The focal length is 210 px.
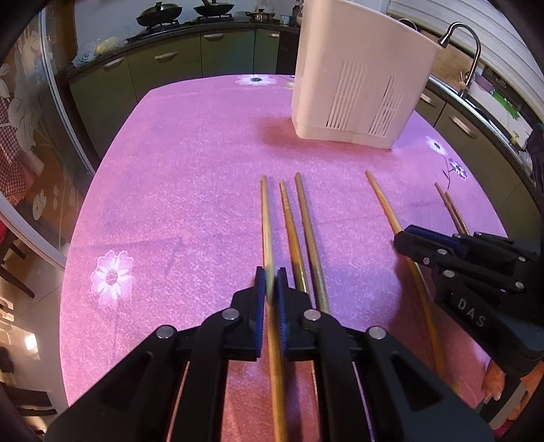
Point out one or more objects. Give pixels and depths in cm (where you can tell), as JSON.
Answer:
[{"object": "sink tap", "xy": [477, 50]}, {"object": "pink tablecloth", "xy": [190, 190], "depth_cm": 16.3}, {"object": "white slotted utensil holder", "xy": [357, 88], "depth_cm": 15.7}]

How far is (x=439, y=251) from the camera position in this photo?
4.00 inches

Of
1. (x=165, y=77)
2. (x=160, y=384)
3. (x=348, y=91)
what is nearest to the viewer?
(x=160, y=384)

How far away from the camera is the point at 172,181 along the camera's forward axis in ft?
0.546

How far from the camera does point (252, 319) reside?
0.078 meters

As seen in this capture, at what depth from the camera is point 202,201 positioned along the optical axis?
0.157 meters

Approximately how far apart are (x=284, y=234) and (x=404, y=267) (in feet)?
0.333

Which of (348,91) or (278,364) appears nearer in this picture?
(278,364)

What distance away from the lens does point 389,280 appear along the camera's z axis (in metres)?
0.133

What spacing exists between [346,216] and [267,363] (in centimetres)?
12.2

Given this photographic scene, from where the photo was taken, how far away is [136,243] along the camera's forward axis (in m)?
0.131

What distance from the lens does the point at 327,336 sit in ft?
0.215

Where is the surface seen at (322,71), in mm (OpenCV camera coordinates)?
(46, -133, 145)

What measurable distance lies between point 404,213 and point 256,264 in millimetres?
146

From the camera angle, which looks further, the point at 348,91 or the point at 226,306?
the point at 348,91

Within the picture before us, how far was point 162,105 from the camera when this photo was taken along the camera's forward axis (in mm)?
250

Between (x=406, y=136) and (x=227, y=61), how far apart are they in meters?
1.394

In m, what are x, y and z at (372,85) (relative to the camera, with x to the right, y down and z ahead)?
(0.099, -0.133, 0.152)
